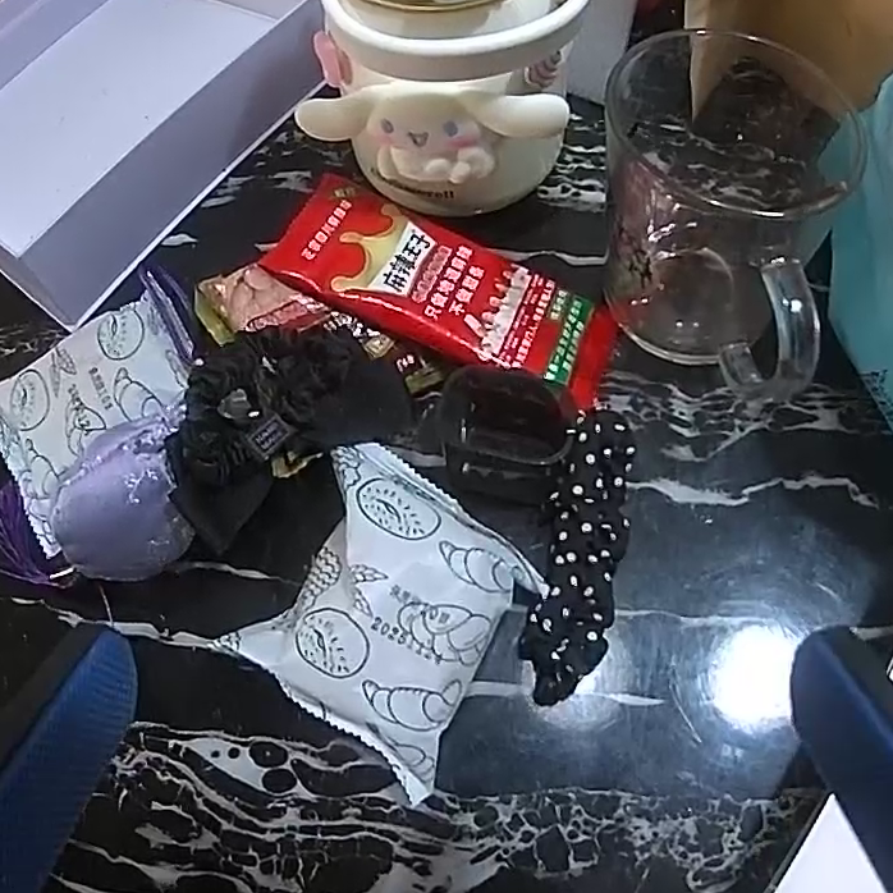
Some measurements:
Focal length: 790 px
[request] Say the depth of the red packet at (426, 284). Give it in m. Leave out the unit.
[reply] 0.306
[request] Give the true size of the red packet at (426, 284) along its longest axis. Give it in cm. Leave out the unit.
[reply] 14.0
